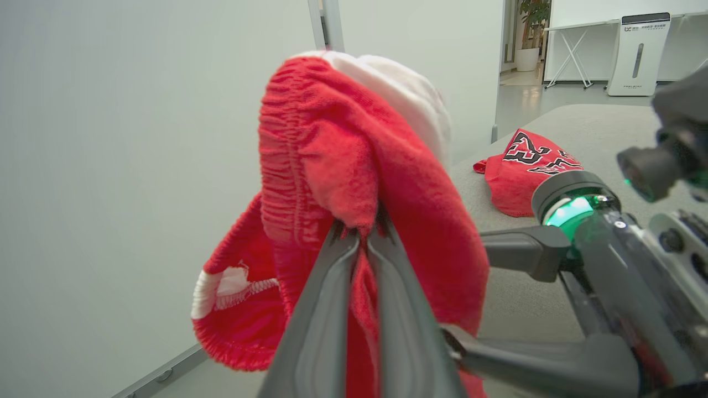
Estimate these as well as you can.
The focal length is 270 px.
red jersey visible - 1
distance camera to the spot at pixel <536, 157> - 46cm
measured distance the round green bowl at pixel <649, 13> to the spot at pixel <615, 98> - Round green bowl not found
